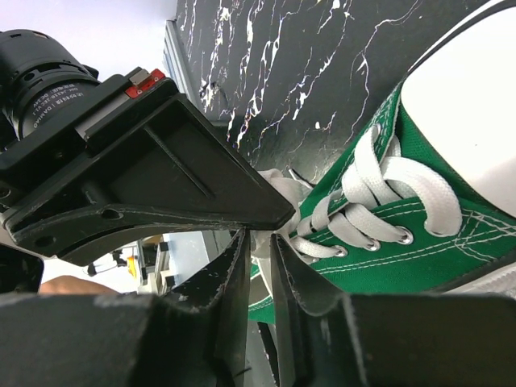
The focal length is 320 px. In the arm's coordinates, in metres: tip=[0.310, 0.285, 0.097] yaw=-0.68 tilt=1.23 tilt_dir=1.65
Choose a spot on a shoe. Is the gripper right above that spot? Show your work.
Shoe: at (411, 214)
Where the gripper would land: (388, 220)
Gap right in the picture ≈ 0.049 m
Gap up in the picture ≈ 0.014 m
Picture right, in the arm's axes = (cos(yaw), sin(yaw)) = (cos(-0.68), sin(-0.68)) = (0.778, -0.629)
Picture up, in the arm's axes = (-sin(yaw), cos(yaw)) = (0.629, 0.778)
Move = gap right × picture right + gap up × picture up = 0.049 × (0.778, -0.629) + 0.014 × (0.629, 0.778) = (0.047, -0.020) m
Target = tip + move = (0.310, 0.285) + (0.047, -0.020) = (0.357, 0.265) m
Length of the move = √(0.047² + (-0.020)²) = 0.051 m
Lined up (within 0.02 m)? 0.051 ≥ 0.02, so no
